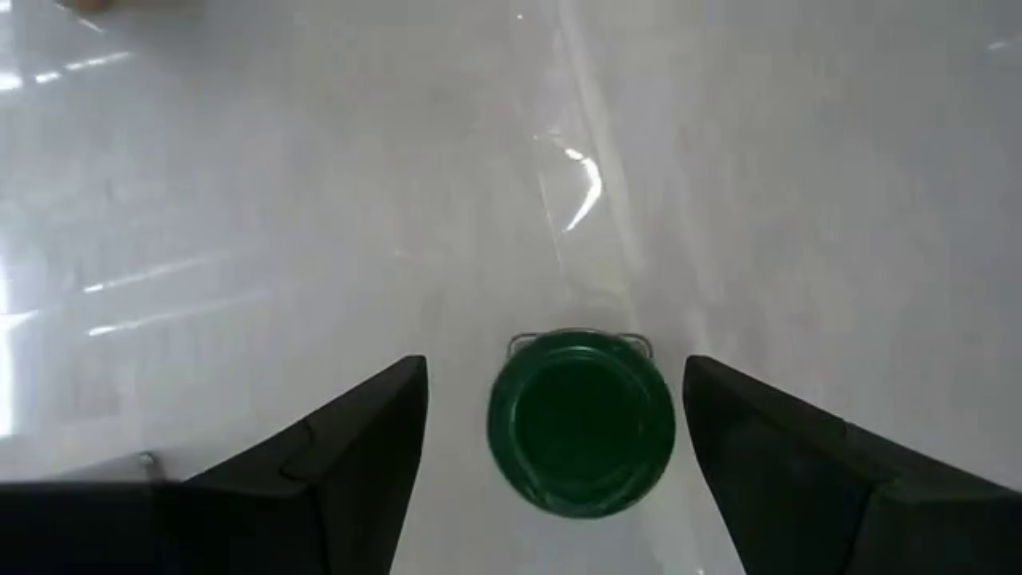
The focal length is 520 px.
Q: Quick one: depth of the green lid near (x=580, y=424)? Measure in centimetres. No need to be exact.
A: The green lid near (x=580, y=424) sits about 12 cm away.
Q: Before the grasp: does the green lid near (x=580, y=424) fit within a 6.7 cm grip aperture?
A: Yep
